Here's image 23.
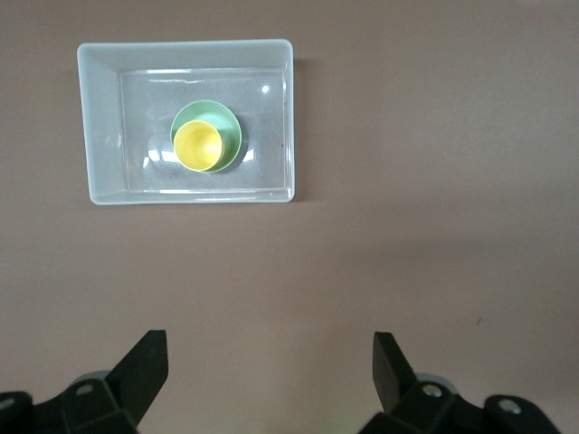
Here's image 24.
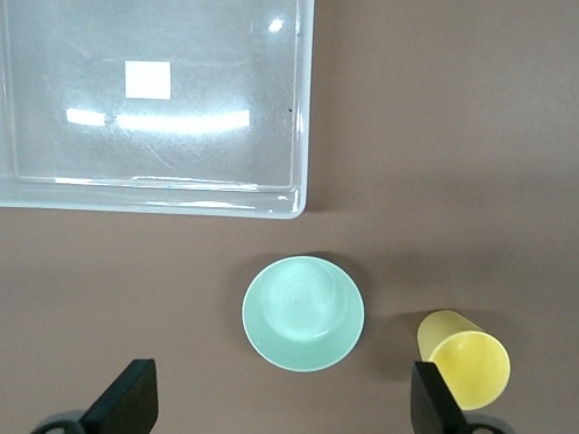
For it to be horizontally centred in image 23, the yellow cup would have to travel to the right.
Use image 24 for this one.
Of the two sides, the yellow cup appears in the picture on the right.
